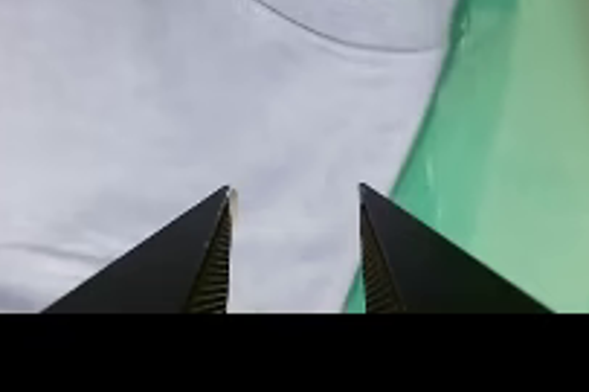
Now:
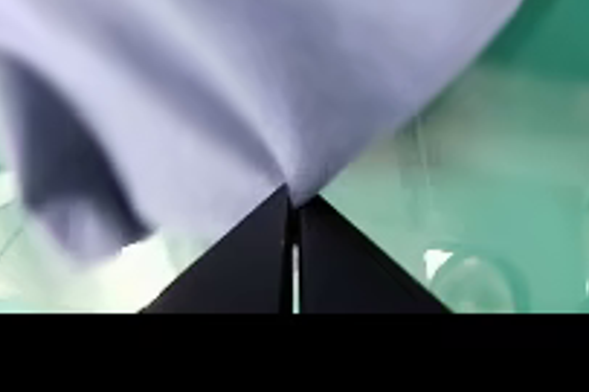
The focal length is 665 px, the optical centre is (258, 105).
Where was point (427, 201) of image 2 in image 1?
out of view
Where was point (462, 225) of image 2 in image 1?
out of view
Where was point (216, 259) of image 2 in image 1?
on the gripper
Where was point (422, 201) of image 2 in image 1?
out of view
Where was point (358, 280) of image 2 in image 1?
on the gripper
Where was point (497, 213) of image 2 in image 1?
out of view
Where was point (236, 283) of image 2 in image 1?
on the gripper
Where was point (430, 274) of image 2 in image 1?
out of view
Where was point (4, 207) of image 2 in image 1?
out of view
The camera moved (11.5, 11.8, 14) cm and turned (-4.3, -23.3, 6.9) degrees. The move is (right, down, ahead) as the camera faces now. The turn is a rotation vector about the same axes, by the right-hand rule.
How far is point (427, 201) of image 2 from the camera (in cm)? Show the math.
Match in image 1: out of view, so can't triangulate
Estimated depth ≈ 23.1 cm
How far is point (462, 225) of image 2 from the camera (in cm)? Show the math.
Match in image 1: out of view, so can't triangulate
Estimated depth ≈ 22.9 cm
